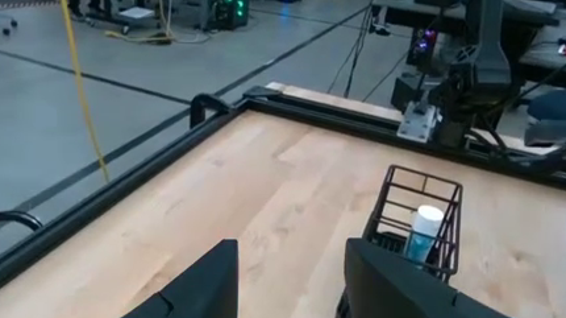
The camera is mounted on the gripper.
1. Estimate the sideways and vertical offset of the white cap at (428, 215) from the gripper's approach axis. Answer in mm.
right: 158 mm; down: 115 mm
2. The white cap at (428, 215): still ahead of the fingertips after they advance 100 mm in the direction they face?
yes
